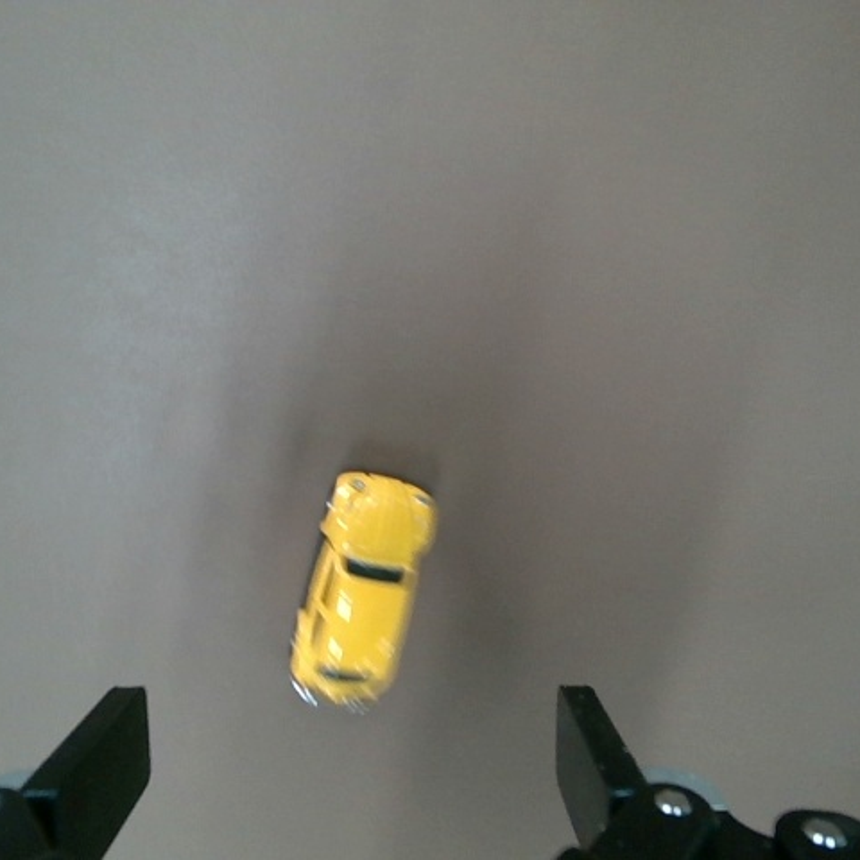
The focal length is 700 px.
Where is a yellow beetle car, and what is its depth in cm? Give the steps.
Position in the image: (378, 527)
Opposite edges: (328, 702), (392, 478)
Size in the image = √((392 − 328)² + (702 − 478)²) = 233 px
True size ≈ 10.4 cm
Distance from the camera = focal length × true size ÷ size in the image = 700 × 10.4 ÷ 233 = 31.2 cm
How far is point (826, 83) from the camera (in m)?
0.346
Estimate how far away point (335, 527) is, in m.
0.301
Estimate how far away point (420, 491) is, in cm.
30.9
